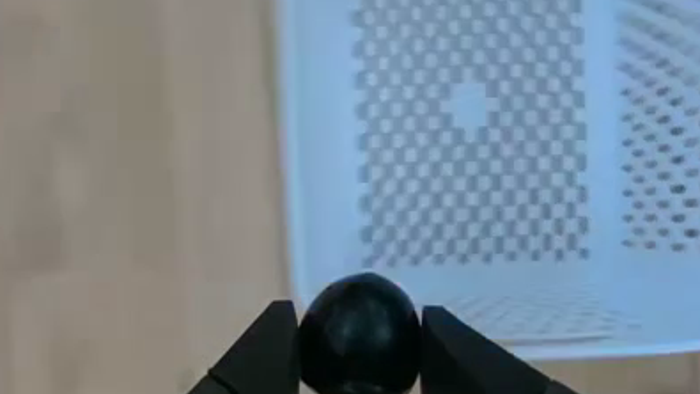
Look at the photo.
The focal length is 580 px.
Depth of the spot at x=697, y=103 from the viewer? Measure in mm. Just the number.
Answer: 211
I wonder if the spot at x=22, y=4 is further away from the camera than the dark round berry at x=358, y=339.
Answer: Yes.
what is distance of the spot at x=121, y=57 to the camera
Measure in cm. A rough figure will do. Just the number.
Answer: 27
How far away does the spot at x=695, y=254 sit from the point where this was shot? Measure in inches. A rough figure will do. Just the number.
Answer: 8
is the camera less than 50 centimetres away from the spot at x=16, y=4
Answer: Yes.
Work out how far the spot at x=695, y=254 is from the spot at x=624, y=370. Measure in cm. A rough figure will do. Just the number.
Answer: 8
